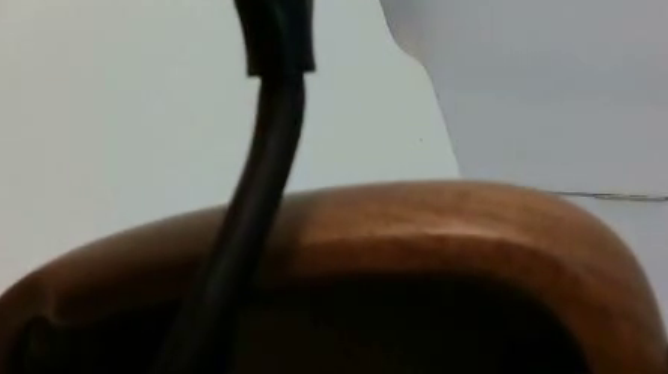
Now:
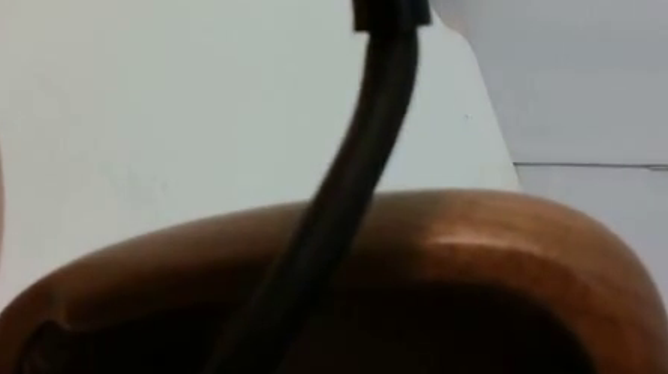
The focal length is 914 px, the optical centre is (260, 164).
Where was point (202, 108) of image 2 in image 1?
[155, 127]
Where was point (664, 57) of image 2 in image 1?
[610, 90]
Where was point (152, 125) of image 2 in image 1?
[104, 141]
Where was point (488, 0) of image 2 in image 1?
[443, 31]
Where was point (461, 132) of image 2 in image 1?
[416, 159]
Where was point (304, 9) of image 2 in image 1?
hidden
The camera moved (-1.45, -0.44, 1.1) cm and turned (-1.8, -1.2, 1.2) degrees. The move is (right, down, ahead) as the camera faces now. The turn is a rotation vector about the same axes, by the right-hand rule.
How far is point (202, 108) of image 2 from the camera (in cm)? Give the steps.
Same point in image 1: (155, 127)
Lens distortion: small
With the camera's turn undone = (155, 127) rotated by (1.8, 1.2, -1.2) degrees = (173, 100)
Parallax in x = 173 − 202 = -29 px
Pixels from centre = 173 − 260 = -87 px
Depth = (focal length × move right − pixels from centre × move ahead) / parallax = (914 × (-1.45) − (-87) × 1.1) / (-29) = (-1325.3 − (-95.7)) / (-29) = -1229.6 / (-29) = 42.4 cm
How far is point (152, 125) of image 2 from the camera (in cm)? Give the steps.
Same point in image 1: (104, 141)
Lens distortion: small
With the camera's turn undone = (104, 141) rotated by (1.8, 1.2, -1.2) degrees = (123, 115)
Parallax in x = 123 − 152 = -29 px
Pixels from centre = 123 − 260 = -137 px
Depth = (focal length × move right − pixels from centre × move ahead) / parallax = (914 × (-1.45) − (-137) × 1.1) / (-29) = (-1325.3 − (-150.7)) / (-29) = -1174.6 / (-29) = 40.5 cm
